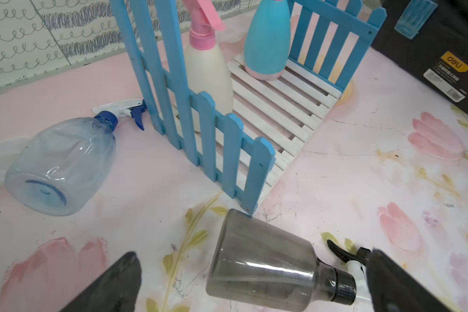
> To keep the blue trigger at pixel (136,111) in the shot while discarding one half, left or right, which half goes?
right
> Suppose the left side of the image were blacked out. Would the blue trigger at pixel (136,111) be hidden?
yes
